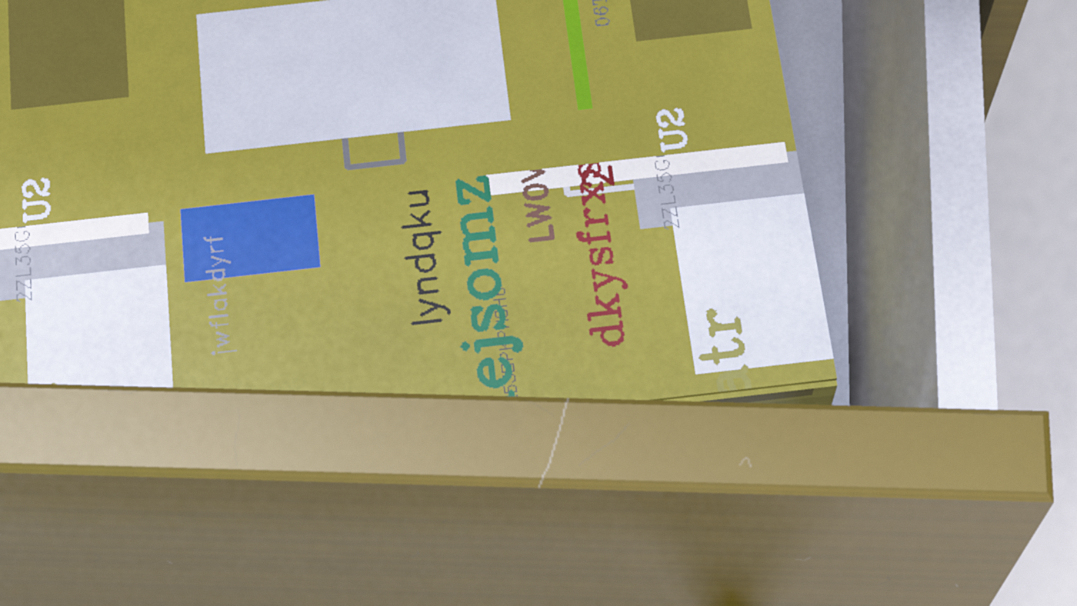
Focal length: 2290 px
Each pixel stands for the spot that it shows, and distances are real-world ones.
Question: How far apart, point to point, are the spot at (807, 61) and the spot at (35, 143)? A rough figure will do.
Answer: 15 cm.

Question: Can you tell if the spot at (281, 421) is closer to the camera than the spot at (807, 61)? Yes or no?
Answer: Yes.

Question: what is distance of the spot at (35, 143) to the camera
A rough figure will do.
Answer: 43 cm.

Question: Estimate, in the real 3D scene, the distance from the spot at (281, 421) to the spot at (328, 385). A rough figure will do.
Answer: 12 cm.

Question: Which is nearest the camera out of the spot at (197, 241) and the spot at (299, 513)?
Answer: The spot at (299, 513).

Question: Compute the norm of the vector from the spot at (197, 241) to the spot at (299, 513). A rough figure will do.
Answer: 13 cm.

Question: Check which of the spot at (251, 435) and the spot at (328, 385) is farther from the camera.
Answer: The spot at (328, 385).

